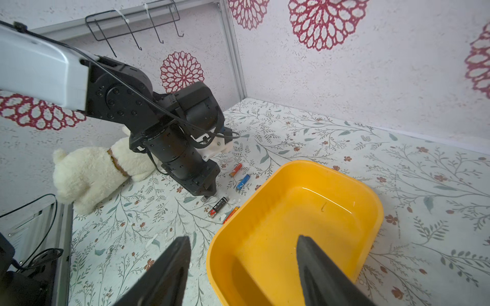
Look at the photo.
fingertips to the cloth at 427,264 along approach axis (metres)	0.082
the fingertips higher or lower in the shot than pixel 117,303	higher
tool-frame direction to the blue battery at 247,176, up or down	down
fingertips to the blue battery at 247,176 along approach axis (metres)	0.285
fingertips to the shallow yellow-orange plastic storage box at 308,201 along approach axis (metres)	0.197
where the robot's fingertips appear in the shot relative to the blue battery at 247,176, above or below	below
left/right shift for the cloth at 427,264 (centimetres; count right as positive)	24.9
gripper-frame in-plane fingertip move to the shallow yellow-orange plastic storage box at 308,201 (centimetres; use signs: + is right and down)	[12.8, 14.6]
